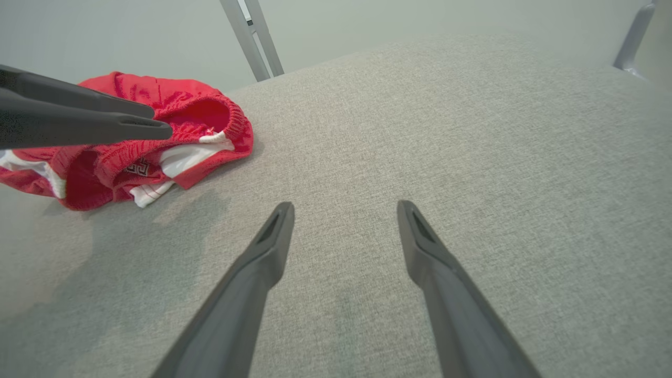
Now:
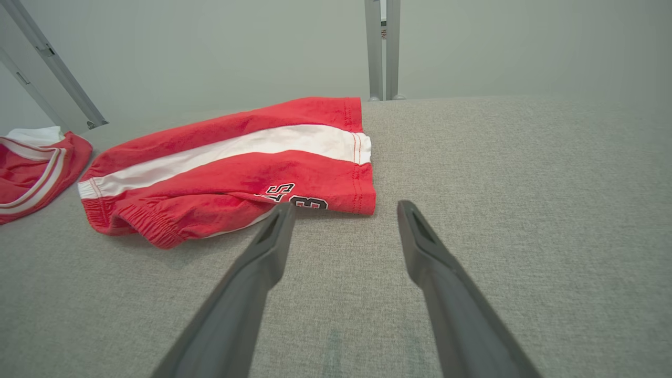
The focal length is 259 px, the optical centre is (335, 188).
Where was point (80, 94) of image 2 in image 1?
out of view
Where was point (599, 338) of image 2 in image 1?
hidden
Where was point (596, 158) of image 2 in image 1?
[431, 79]
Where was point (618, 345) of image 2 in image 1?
[447, 233]
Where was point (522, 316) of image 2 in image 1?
[361, 236]
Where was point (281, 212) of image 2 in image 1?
on the gripper
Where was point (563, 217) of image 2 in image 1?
[398, 137]
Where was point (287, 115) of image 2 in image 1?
hidden
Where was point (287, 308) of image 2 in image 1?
[137, 313]
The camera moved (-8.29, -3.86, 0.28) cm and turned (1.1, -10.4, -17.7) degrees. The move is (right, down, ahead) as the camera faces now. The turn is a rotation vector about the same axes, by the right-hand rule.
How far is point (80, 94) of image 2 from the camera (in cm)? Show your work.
Same point in image 1: out of view, so can't triangulate
Estimated depth ≈ 84.1 cm
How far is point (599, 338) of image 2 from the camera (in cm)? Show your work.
Same point in image 1: hidden, so can't triangulate
Estimated depth ≈ 14.6 cm
